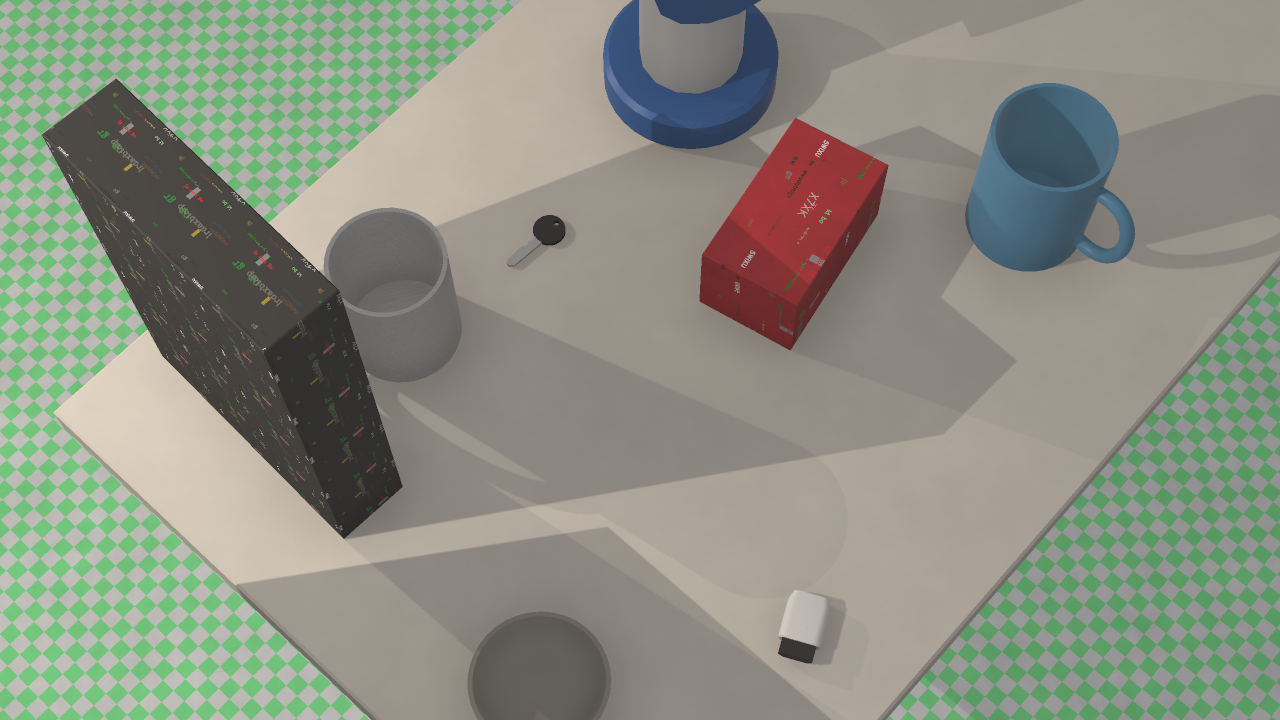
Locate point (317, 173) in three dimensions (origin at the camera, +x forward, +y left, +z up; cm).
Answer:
(218.6, 37.6, 21.7)

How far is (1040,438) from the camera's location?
4.052 feet

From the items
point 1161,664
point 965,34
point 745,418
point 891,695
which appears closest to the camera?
point 891,695

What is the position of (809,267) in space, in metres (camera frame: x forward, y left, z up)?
(1.213, -0.110, 0.060)

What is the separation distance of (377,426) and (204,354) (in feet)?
0.362

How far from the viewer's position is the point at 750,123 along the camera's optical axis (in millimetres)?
1327

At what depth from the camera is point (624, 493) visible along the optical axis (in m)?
1.220

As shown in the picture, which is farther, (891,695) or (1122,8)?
(1122,8)

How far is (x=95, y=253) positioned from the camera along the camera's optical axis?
7.027ft

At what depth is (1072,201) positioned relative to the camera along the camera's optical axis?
120.4 centimetres

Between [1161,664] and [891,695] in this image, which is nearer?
[891,695]

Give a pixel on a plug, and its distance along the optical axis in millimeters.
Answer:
[803,626], 1170 millimeters

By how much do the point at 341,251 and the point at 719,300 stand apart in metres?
0.253

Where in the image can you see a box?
(792, 233)

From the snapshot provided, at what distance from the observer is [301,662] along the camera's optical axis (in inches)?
76.20

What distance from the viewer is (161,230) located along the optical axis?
98.5cm

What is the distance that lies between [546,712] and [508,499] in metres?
0.144

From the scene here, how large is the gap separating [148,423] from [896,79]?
0.578m

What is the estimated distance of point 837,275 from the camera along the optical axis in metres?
1.282
